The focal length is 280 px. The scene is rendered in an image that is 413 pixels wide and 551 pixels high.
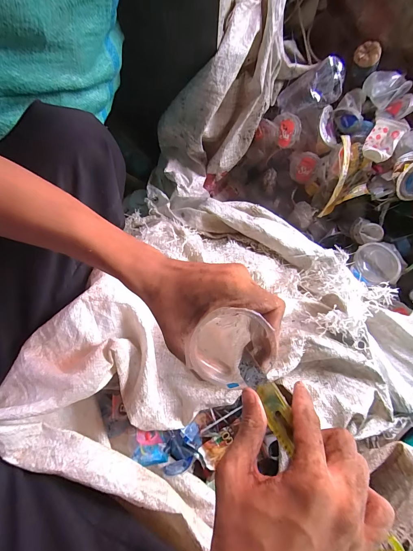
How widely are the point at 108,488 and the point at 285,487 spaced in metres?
0.241

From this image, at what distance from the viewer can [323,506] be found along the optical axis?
16.3 centimetres

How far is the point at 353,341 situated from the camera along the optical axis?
461mm

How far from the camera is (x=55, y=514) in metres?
0.305

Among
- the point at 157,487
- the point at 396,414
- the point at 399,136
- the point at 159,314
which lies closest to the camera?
the point at 159,314

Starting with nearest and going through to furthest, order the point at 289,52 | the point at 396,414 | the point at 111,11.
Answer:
the point at 111,11, the point at 396,414, the point at 289,52

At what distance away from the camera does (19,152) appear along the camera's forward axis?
33.4cm

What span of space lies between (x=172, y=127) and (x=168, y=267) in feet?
1.722

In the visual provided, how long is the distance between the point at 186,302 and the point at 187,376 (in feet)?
0.773

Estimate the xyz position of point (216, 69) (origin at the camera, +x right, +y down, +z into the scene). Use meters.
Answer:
(0.018, -0.383, 0.522)

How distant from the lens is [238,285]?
0.220m

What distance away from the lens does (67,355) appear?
365mm

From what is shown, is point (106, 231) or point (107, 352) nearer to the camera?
point (106, 231)

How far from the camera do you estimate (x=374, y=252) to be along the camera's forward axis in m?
0.628

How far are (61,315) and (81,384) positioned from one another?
0.096m

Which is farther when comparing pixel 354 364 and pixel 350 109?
pixel 350 109

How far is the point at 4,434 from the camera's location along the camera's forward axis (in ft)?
1.054

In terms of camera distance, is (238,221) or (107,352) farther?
(238,221)

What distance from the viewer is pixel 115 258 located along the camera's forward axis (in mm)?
251

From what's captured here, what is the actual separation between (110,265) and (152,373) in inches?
7.56

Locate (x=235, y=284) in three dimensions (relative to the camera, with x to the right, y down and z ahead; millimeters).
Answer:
(22, 7, 219)

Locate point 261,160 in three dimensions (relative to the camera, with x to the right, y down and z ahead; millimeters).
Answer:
(151, -316, 774)

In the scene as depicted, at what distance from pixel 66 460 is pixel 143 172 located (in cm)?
69.8
